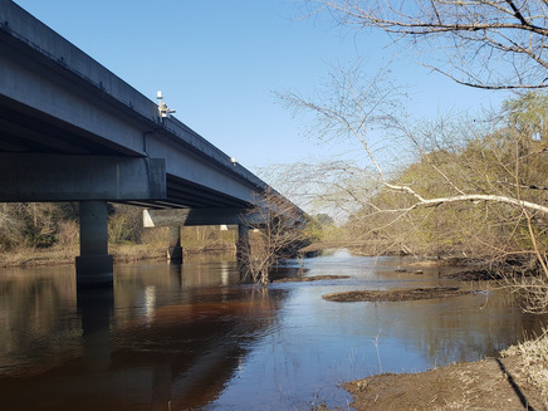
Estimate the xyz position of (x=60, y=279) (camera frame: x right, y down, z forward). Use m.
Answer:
(-13.57, 4.74, 37.31)

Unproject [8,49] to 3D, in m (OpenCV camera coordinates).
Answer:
(-6.47, -3.80, 14.34)

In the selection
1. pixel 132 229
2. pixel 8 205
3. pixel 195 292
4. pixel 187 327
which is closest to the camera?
pixel 187 327

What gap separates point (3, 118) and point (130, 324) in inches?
293

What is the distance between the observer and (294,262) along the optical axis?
2022 inches

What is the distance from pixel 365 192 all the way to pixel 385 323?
9.70 meters

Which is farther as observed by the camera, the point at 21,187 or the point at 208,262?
the point at 208,262

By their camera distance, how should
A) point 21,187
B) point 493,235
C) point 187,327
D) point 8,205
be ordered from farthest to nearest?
point 8,205 → point 21,187 → point 187,327 → point 493,235

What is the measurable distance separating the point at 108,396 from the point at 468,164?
7769mm

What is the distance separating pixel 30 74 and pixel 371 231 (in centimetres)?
1125

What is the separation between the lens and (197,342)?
51.5 ft

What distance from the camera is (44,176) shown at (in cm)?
2441

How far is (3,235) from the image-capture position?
5174 cm

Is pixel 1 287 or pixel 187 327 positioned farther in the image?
pixel 1 287

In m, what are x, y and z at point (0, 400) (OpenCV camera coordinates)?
(-5.08, 3.63, 10.95)

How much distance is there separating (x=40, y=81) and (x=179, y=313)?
31.2 ft

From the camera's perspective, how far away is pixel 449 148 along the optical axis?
10119 mm

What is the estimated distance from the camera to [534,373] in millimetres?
7313

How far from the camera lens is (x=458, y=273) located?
32.0 metres

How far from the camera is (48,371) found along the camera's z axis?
42.9ft

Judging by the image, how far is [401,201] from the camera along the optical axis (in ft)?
29.1

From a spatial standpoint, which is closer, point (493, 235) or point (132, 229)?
point (493, 235)

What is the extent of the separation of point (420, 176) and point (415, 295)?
14.8 meters
